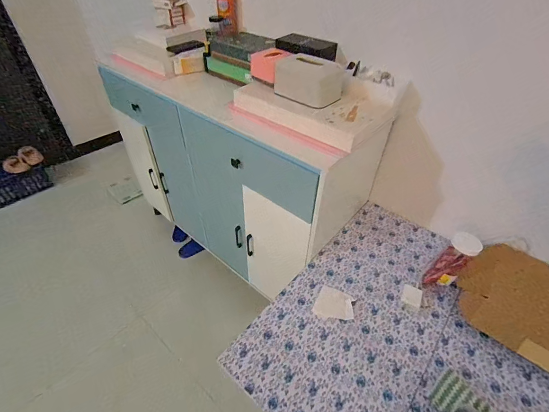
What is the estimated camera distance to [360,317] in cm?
78.5

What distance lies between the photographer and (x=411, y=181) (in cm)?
103.7

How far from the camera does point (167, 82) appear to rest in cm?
108.6

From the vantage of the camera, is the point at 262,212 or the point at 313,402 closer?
the point at 313,402

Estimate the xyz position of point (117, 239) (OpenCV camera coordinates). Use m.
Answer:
(-0.983, 0.211, 1.802)

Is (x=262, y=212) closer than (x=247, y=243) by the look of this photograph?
Yes

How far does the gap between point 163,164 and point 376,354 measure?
43.64 inches

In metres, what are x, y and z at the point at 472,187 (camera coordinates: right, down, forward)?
(0.635, -0.060, 0.925)

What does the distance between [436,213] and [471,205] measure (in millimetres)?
112

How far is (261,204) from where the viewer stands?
94.0 cm

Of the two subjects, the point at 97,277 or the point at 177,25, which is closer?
the point at 177,25

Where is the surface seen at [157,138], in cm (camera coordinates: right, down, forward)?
(-48.8, -28.3, 120.3)

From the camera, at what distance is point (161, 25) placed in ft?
3.987

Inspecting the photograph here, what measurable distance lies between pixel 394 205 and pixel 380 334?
523 mm

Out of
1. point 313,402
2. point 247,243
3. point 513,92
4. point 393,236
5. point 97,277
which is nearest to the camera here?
point 313,402

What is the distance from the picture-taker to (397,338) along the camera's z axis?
2.445 ft

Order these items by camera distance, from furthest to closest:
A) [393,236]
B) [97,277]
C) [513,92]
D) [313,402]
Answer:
[97,277]
[393,236]
[513,92]
[313,402]

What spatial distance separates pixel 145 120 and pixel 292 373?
106.2 centimetres

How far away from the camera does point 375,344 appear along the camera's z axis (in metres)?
0.734

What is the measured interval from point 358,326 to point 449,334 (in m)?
0.235

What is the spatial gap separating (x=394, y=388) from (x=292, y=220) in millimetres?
486

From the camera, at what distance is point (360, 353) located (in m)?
0.717

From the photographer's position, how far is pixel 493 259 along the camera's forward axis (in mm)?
844
